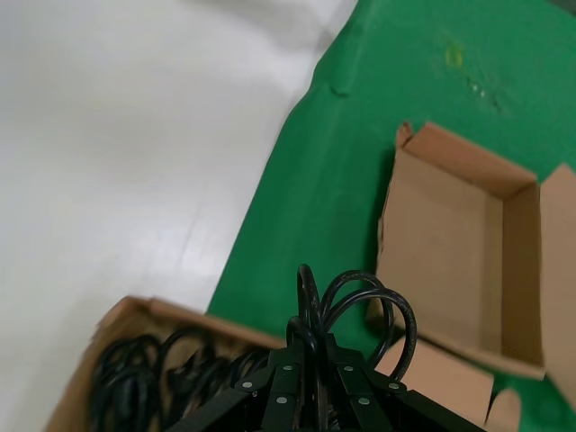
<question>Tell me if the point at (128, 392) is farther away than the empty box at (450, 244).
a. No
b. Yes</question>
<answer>a</answer>
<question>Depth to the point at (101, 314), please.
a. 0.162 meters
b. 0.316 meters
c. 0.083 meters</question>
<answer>b</answer>
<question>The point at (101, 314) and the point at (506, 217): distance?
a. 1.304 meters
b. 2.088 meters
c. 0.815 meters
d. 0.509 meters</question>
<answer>d</answer>
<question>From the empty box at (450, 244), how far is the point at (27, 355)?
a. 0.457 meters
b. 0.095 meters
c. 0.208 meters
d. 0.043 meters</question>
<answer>a</answer>
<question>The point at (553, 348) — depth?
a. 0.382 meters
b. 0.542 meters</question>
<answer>a</answer>
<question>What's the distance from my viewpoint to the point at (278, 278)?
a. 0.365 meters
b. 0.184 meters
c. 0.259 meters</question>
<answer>a</answer>
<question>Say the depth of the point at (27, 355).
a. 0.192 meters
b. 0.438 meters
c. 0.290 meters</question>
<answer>c</answer>
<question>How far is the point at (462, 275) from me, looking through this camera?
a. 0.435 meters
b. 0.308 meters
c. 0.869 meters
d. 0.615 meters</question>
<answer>a</answer>
